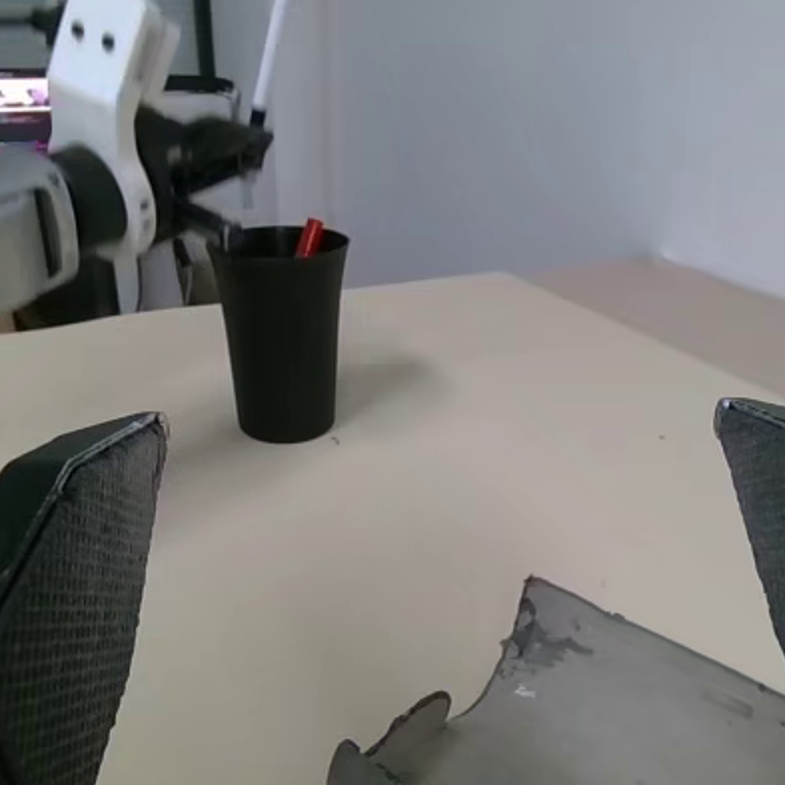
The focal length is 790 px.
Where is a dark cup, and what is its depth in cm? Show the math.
Pixel: (288, 330)
Edge pixels: (226, 331), (338, 331)
Span in pixels = 338 - 226 = 112 px
True span: about 6.3 cm
Depth = focal length * true span / span in pixels = 790 * 6.3 / 112 = 44.4 cm
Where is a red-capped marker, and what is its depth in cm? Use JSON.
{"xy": [308, 238], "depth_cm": 46.7}
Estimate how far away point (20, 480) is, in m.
0.07
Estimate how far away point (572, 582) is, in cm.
34.2
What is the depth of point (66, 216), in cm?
32.6
